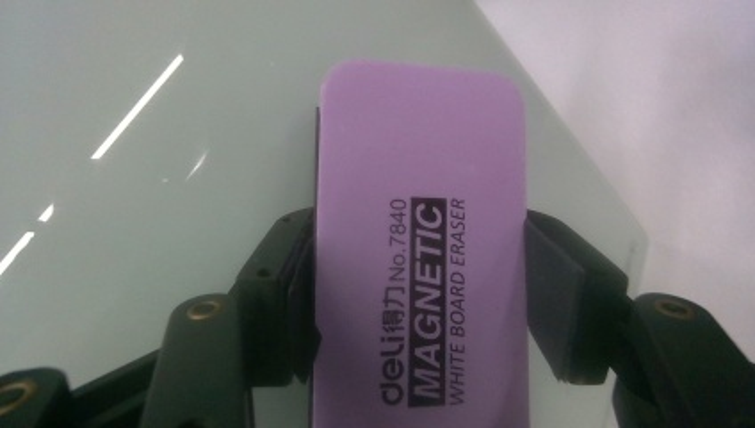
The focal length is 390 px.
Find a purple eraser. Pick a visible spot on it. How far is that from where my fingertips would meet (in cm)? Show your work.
Where the fingertips would meet: at (410, 239), depth ≈ 11.4 cm
Purple eraser: at (421, 364), depth ≈ 7.8 cm
Ahead = object depth - fingertip depth = 7.8 - 11.4 = -3.6 cm
Right of the fingertips ≈ -0.1 cm
Down from the fingertips ≈ 2.3 cm
Distance = sqrt(ahead^2 + right^2 + down^2) = sqrt((-3.6)^2 + (-0.1)^2 + 2.3^2) = 4.3 cm
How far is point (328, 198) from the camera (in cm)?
7.8
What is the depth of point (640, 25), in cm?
32.2
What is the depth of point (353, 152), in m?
0.08
